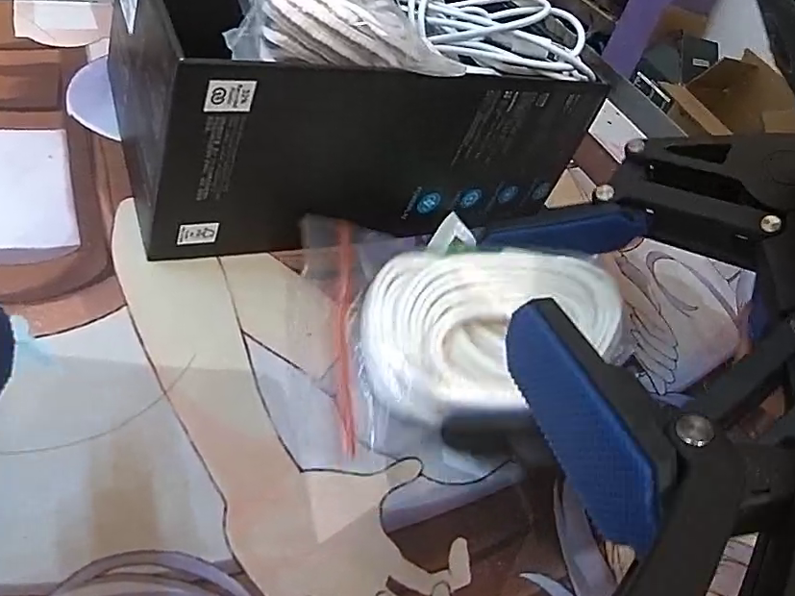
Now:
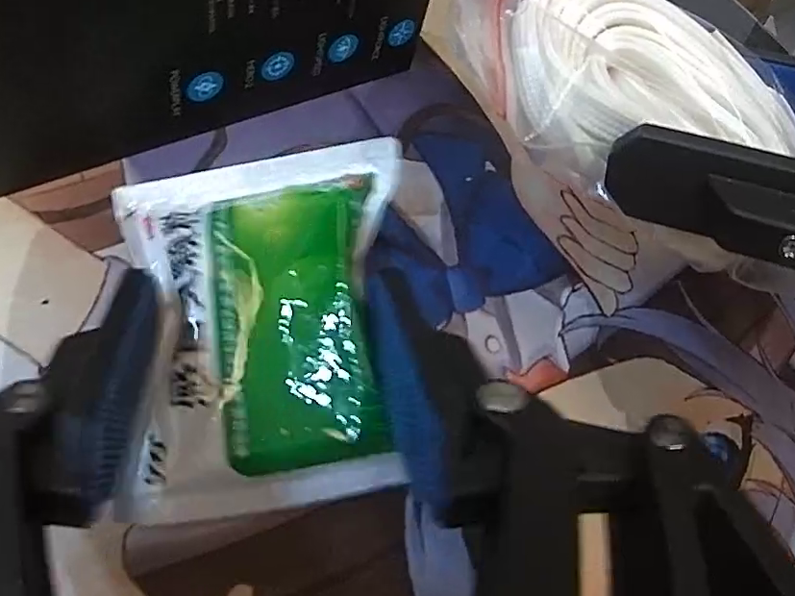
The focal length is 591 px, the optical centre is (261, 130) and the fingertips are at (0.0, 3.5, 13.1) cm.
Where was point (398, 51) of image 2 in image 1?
[535, 203]
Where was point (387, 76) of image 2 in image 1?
[524, 217]
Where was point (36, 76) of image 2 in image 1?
[345, 167]
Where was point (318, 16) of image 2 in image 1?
[505, 169]
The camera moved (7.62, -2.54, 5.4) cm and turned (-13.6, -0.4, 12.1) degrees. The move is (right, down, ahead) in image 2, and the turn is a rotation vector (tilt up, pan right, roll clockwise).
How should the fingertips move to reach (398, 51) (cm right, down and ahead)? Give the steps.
Same point in image 1: (535, 203)
Lens distortion: too large to triangulate
Estimated depth: about 18.1 cm
Right of the camera = (x - centre x) * depth / focal length = (398 - 261) * 18.1 / 591 = 4.2 cm
Down from the camera = (y - centre y) * depth / focal length = (51 - 130) * 18.1 / 591 = -2.4 cm
Offset = (right, down, depth) - fingertips = (4.2, -2.4, 18.1) - (0.0, 3.5, 13.1) = (4.2, -5.9, 5.0) cm
Would closing now pinch that exact spot? no
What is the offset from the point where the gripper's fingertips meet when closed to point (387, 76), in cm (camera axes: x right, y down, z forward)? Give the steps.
Same point in image 1: (524, 217)
Lens distortion: too large to triangulate
Estimated depth: about 19.1 cm
Right of the camera = (x - centre x) * depth / focal length = (387 - 261) * 19.1 / 591 = 4.1 cm
Down from the camera = (y - centre y) * depth / focal length = (76 - 130) * 19.1 / 591 = -1.7 cm
Offset = (right, down, depth) - fingertips = (4.1, -1.7, 19.1) - (0.0, 3.5, 13.1) = (4.1, -5.2, 6.0) cm
Would closing now pinch that exact spot? no
